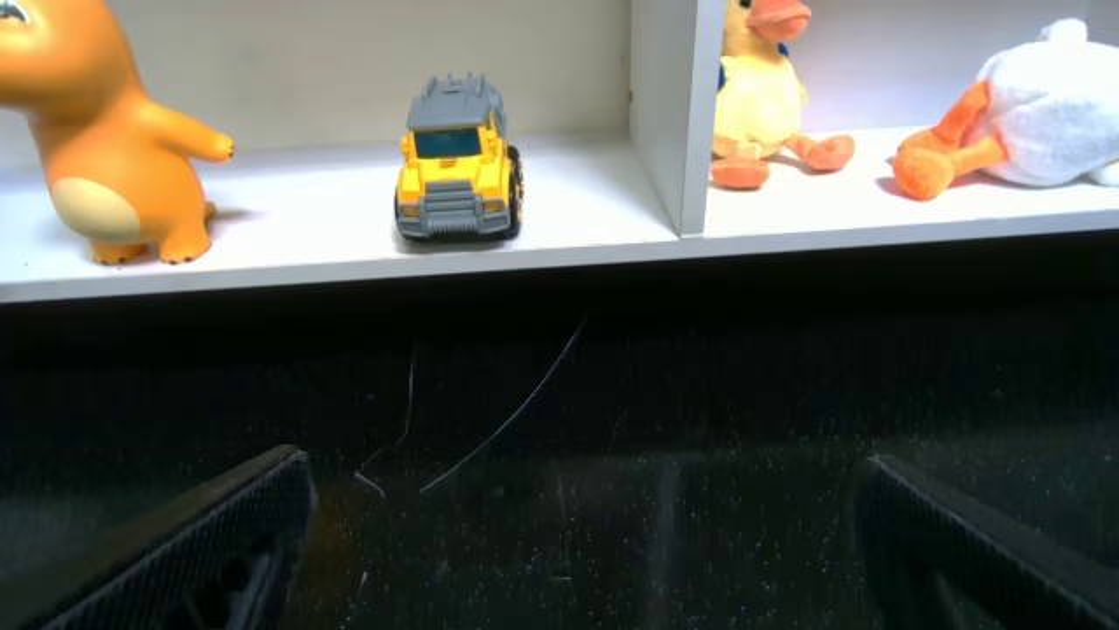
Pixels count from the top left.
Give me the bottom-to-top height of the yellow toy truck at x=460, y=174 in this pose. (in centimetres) 7.0
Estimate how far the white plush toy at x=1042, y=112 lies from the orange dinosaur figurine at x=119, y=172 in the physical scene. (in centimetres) 46.5
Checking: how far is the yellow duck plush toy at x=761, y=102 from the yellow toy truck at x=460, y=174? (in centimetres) 19.7
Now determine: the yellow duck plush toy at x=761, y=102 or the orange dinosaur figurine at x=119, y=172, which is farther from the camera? yellow duck plush toy
